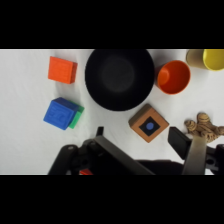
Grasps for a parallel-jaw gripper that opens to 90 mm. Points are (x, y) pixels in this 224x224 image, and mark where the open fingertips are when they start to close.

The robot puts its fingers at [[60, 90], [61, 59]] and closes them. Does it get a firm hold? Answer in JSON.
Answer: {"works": false, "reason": "blocked"}

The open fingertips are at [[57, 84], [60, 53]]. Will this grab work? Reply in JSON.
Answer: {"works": true}

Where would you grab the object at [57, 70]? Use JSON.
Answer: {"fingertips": [[60, 85], [69, 55]]}

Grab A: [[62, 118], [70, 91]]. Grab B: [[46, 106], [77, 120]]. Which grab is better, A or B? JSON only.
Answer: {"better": "B", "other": "finger_hits_object"}

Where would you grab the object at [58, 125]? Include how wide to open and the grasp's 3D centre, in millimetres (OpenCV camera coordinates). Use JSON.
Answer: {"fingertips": [[48, 105], [77, 118]], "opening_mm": 78, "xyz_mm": [-127, -4, 311]}

